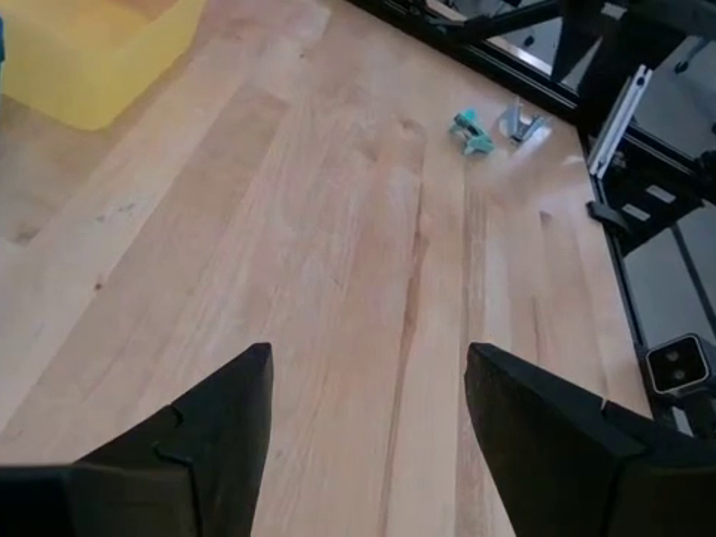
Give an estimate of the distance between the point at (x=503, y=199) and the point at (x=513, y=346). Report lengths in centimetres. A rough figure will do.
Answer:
Straight line: 18 centimetres.
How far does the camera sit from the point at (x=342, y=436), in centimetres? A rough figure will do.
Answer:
27 centimetres from the camera.
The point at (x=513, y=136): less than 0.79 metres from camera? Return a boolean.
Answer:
True
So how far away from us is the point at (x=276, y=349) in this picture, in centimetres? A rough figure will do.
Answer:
That's 29 centimetres.
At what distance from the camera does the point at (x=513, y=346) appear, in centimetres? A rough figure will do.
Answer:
Depth: 38 centimetres.
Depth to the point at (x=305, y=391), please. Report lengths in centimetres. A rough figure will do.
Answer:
The depth is 28 centimetres.
